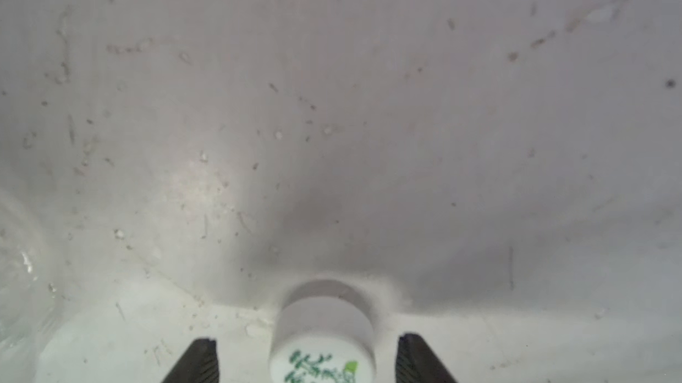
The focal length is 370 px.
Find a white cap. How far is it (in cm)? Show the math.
Pixel: (322, 361)
Edges: (271, 353), (372, 353)
Size in pixels = 372 - 271 = 101 px
Actual size: about 2.7 cm
Distance from the camera = focal length * actual size / size in pixels = 370 * 2.7 / 101 = 9.9 cm
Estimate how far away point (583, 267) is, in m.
0.098
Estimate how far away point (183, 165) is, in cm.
9.4
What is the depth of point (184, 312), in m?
0.112
